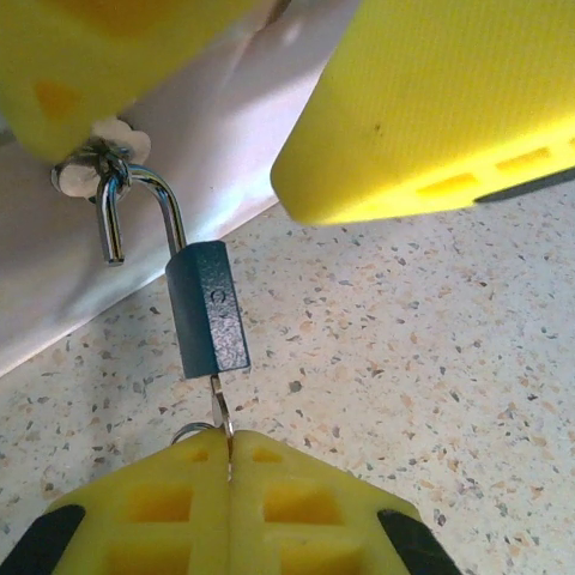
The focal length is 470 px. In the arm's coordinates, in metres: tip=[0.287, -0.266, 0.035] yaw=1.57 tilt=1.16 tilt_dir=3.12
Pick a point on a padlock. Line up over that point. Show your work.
Padlock: at (210, 309)
Going straight down, the gripper lands at: (225, 494)
Gap right in the picture ≈ -0.005 m
Gap up in the picture ≈ 0.019 m
Picture right, in the arm's axes = (cos(yaw), sin(yaw)) = (cos(1.57), sin(1.57)) = (0.001, 1.000)
Picture up, in the arm's axes = (-sin(yaw), cos(yaw)) = (-1.000, 0.001)
Move = gap right · picture right + gap up · picture up = -0.005 · (0.001, 1.000) + 0.019 · (-1.000, 0.001) = (-0.019, -0.005) m
Goal = tip + move = (0.287, -0.266) + (-0.019, -0.005) = (0.268, -0.271) m
Distance to move = √((-0.019)² + (-0.005)²) = 0.01965 m
Already lined up (within 0.02 m)? 0.01965 < 0.02, so yes
